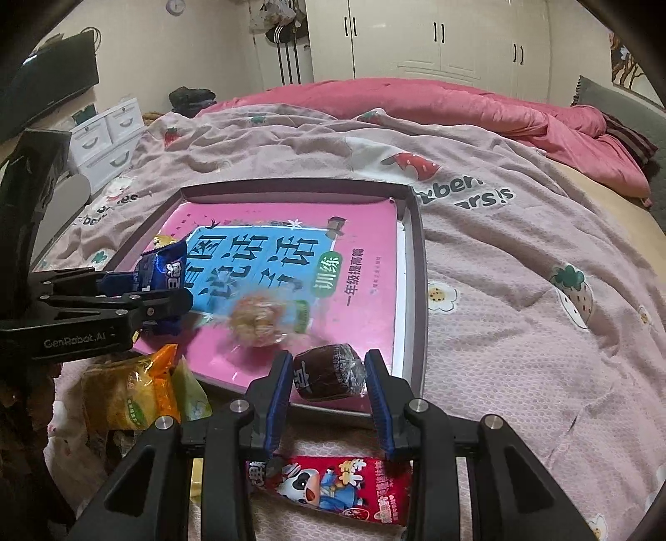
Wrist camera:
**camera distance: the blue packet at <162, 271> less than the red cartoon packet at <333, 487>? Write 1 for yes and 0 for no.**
0

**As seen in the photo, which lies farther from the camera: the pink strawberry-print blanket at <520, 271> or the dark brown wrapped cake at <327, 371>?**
The pink strawberry-print blanket sits farther back.

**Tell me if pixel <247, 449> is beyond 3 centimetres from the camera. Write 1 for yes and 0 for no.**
1

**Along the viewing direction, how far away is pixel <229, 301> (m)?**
Roughly 0.190 metres.

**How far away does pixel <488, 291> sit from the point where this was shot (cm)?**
Depth: 18.0 centimetres.

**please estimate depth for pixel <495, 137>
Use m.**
Somewhere near 0.356 metres.

